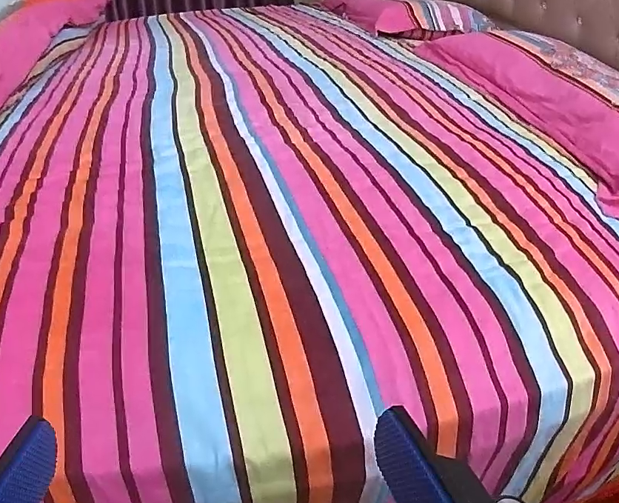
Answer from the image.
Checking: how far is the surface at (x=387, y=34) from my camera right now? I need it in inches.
44 in.
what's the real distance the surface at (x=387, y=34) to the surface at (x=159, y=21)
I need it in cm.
72 cm.
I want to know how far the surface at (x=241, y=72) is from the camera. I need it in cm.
77 cm.
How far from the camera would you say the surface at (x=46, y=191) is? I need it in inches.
17 in.
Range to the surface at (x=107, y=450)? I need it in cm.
24 cm.
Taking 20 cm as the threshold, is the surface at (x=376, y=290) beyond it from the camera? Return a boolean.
True
